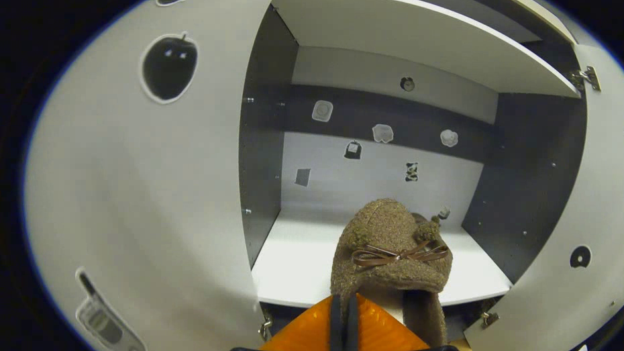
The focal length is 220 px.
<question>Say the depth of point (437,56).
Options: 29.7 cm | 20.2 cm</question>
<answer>29.7 cm</answer>
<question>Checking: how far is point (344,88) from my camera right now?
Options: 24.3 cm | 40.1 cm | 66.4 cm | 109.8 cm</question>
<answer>40.1 cm</answer>
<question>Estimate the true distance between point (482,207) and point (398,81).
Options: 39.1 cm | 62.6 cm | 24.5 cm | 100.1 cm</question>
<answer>39.1 cm</answer>
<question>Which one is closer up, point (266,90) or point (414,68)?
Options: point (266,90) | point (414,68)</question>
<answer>point (266,90)</answer>
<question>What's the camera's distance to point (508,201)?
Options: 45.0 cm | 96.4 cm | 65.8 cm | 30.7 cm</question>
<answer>30.7 cm</answer>
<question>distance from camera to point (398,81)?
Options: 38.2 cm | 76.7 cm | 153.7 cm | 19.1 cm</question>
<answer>38.2 cm</answer>
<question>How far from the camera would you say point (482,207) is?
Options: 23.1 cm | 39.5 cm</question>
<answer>39.5 cm</answer>
